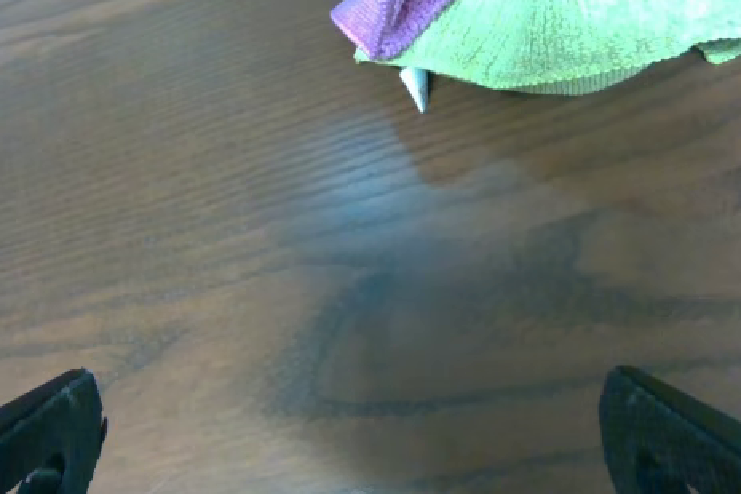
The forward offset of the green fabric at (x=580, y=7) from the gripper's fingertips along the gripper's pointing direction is 101 millimetres.
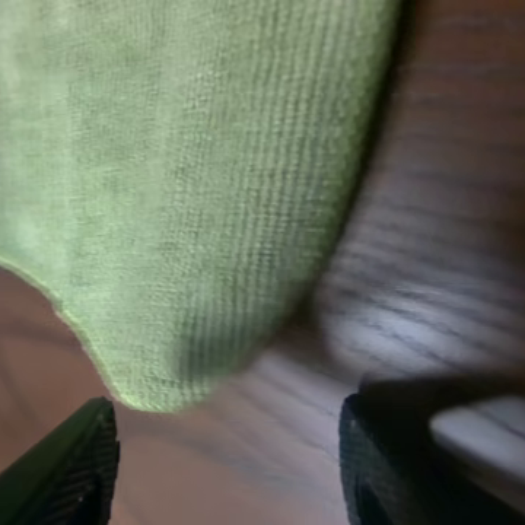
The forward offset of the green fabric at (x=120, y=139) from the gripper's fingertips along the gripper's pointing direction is 56 millimetres.
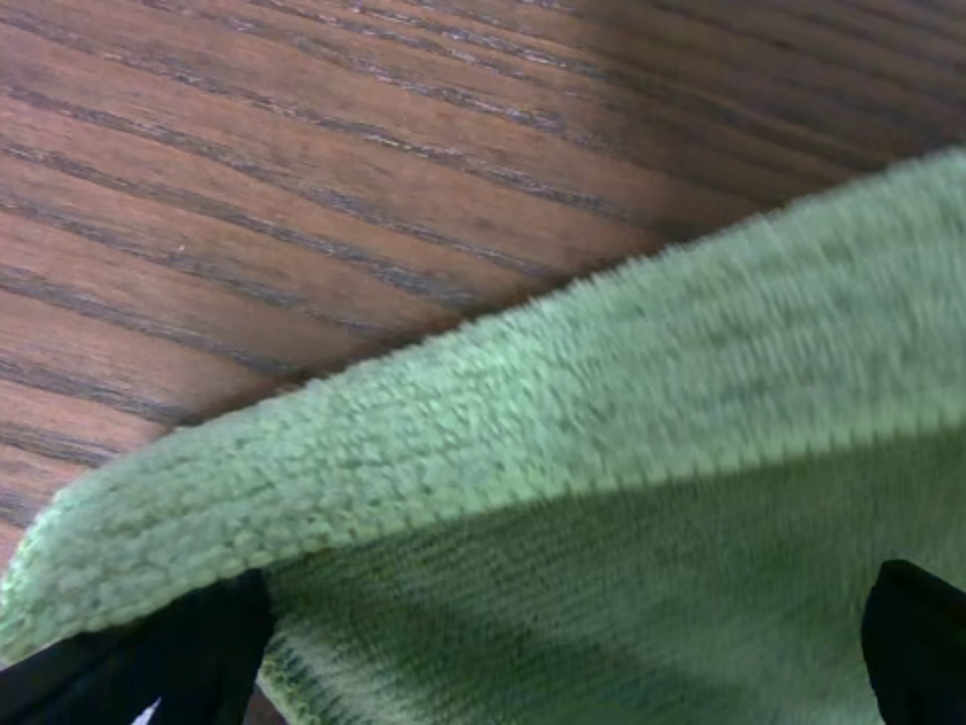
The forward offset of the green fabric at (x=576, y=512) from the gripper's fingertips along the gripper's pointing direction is 10 millimetres.
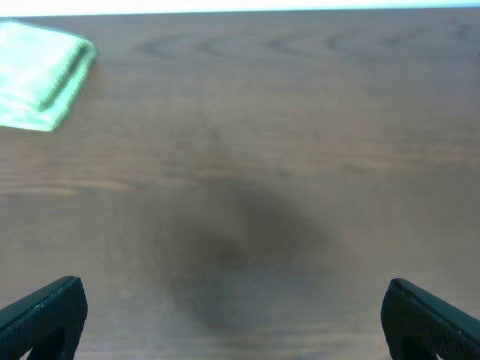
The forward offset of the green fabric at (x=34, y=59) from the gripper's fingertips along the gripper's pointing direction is 359 millimetres.
